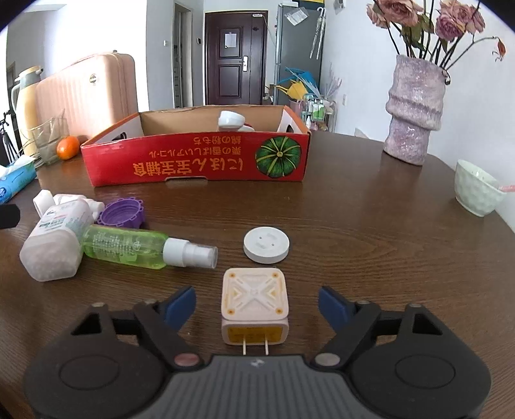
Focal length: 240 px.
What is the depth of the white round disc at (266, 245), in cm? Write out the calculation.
True size ≈ 4.1 cm
Opposite edges: (243, 245), (289, 245)
Size in pixels = 289 - 243 = 46 px
Distance = focal length × true size / size in pixels = 240 × 4.1 / 46 = 21.4 cm
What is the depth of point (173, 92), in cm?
294.5
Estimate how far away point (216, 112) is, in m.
0.456
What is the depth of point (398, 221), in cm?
26.4
